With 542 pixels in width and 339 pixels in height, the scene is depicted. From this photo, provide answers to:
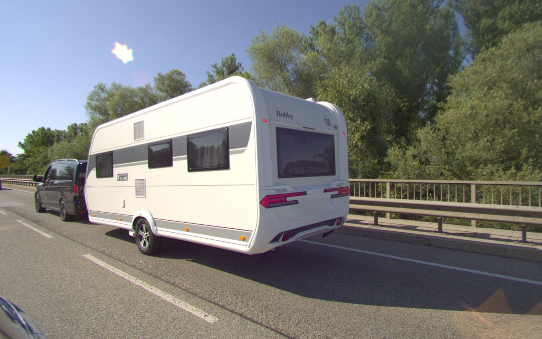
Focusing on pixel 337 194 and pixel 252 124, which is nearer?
pixel 252 124

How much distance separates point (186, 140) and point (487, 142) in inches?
292

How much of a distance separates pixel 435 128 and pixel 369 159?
550cm

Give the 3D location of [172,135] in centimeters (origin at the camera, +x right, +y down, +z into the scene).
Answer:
(-155, -52, 481)

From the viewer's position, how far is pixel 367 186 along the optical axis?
462cm

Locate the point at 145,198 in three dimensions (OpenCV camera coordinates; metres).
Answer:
(-2.20, 0.49, 5.37)

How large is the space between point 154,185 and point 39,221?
6.33m

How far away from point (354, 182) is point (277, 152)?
1575 millimetres

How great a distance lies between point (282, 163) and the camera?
11.0 feet

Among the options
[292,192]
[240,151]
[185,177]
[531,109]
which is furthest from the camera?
[531,109]

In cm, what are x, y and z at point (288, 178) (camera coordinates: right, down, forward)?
(19, 9, 329)

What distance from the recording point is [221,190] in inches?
157

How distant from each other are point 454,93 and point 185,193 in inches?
364

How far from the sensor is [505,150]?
8.18 m

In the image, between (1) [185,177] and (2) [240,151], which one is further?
(1) [185,177]

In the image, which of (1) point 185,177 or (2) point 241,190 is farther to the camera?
(1) point 185,177

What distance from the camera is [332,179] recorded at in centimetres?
407

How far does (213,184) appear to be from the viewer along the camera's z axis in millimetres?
4115

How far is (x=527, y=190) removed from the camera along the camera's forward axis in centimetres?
638

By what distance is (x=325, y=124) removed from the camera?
394 cm

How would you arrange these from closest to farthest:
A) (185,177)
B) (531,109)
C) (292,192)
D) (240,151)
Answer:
1. (292,192)
2. (240,151)
3. (185,177)
4. (531,109)

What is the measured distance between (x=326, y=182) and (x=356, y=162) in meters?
0.93

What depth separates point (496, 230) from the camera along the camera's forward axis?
20.2ft
